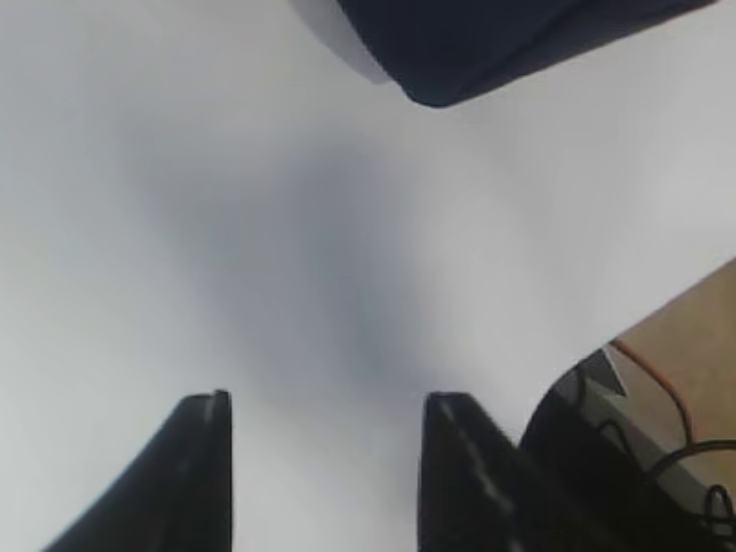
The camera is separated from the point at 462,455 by 10.0 cm.
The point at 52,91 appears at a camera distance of 31.2 cm.
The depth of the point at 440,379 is 36.4 cm.
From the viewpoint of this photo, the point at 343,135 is 34.6 cm away.
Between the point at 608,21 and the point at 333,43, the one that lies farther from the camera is the point at 333,43.
